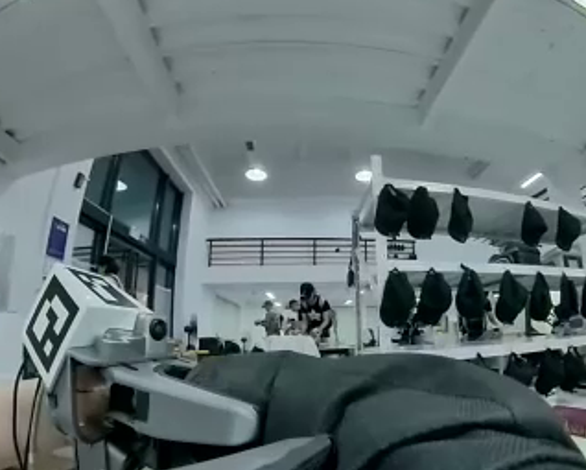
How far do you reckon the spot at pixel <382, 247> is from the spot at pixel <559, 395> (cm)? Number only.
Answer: 129.2
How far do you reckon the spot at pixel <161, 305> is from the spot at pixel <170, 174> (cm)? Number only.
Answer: 278.7
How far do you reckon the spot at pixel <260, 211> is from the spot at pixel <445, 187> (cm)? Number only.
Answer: 641.1
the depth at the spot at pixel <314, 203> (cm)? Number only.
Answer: 736.0
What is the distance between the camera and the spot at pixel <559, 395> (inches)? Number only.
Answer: 34.8
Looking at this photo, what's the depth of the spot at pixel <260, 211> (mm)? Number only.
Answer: 7500
